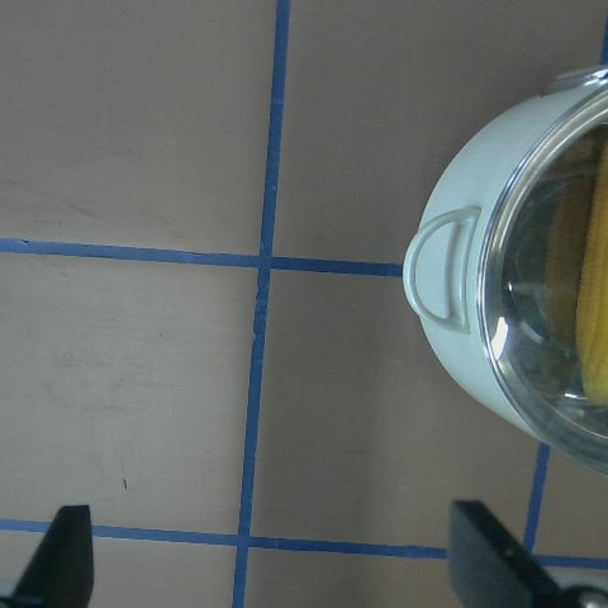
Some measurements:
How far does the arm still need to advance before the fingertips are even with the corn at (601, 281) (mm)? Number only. 224
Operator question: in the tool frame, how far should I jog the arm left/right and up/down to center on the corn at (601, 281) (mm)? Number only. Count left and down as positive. [-234, -50]
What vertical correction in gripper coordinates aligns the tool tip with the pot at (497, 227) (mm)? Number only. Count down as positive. -83
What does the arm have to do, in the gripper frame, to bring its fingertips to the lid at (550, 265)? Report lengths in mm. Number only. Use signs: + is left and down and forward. [-227, -59, 271]
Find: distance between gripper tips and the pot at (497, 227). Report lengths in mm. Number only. 232
